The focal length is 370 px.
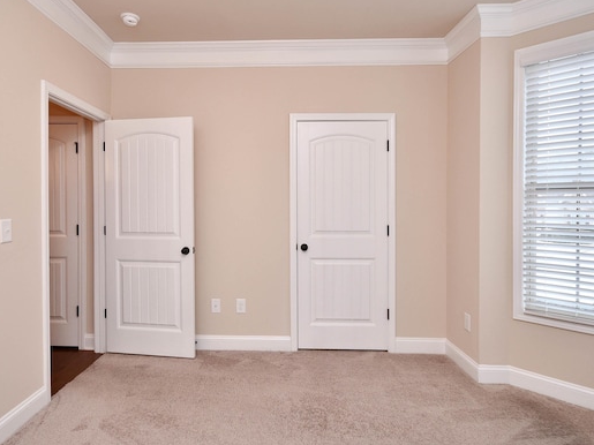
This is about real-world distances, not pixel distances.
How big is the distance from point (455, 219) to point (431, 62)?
54.3 inches

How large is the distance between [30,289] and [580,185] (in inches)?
138

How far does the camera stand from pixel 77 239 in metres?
3.48

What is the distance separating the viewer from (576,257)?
91.1 inches

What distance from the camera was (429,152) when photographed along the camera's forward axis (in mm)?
3221

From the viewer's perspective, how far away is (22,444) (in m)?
2.03

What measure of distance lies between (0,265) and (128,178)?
4.29 feet

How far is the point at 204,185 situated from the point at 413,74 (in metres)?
2.07

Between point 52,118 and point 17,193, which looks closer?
point 17,193

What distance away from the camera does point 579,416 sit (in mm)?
2150

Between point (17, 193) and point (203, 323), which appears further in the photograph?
point (203, 323)

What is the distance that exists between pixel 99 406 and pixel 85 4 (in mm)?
2721

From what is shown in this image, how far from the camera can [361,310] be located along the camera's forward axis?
10.8ft

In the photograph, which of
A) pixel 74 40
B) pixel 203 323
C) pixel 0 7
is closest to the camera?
pixel 0 7

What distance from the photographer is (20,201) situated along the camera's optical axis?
7.45 feet

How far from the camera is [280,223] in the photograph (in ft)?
10.9

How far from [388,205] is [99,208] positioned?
2518 mm

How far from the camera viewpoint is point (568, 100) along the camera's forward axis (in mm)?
2356

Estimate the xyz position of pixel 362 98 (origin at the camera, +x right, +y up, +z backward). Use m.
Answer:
(0.58, 1.09, -3.27)

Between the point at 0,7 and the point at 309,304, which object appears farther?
the point at 309,304

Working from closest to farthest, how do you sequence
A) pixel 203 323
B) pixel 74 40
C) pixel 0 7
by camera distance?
pixel 0 7
pixel 74 40
pixel 203 323

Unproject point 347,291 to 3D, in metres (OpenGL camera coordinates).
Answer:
(0.46, -0.62, -3.29)

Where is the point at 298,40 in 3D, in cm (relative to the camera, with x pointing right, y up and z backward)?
(2, 155, -323)
